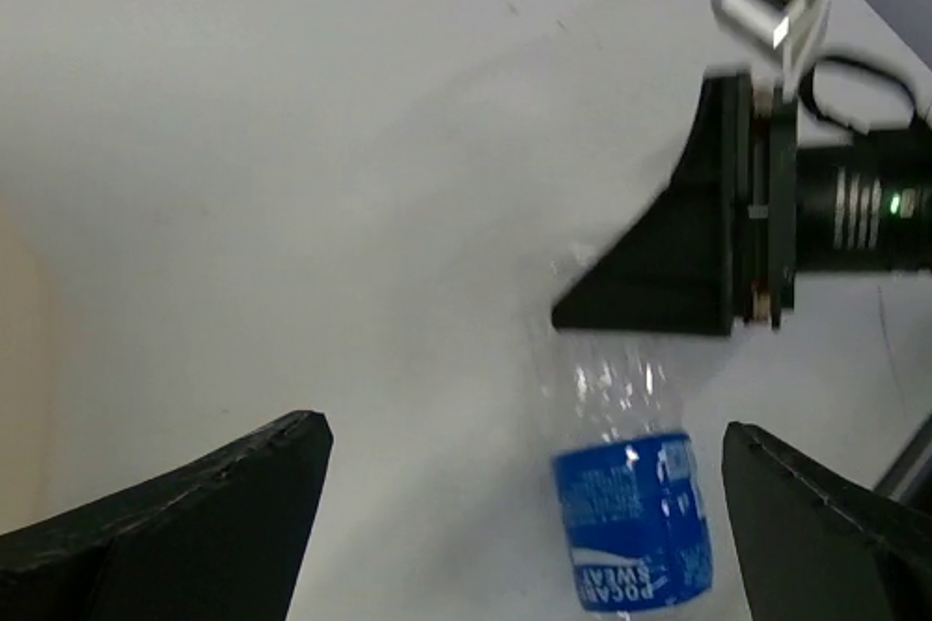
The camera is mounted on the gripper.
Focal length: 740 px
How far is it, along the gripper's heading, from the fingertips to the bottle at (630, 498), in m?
0.068 m.
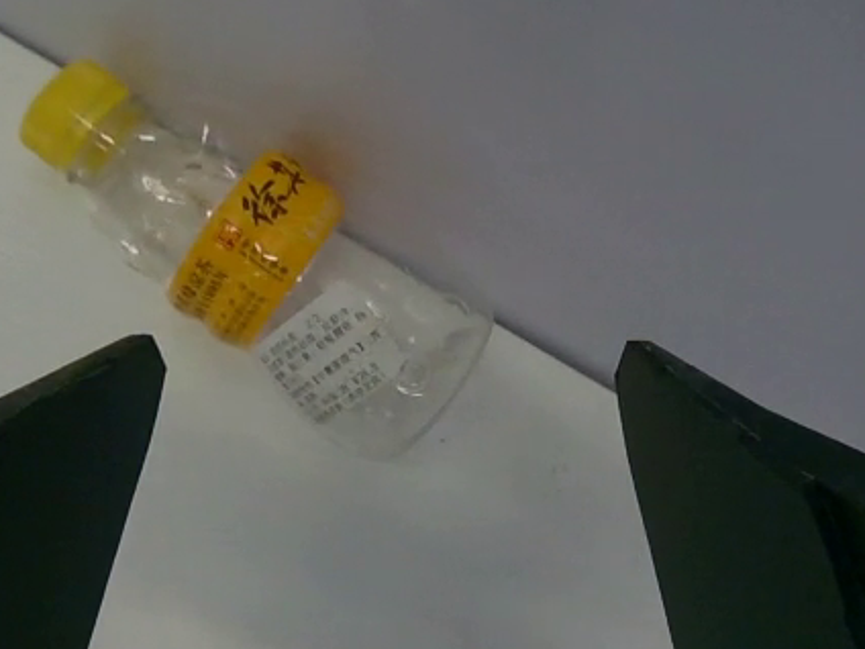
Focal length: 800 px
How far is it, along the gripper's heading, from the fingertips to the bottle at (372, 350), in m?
0.038 m.
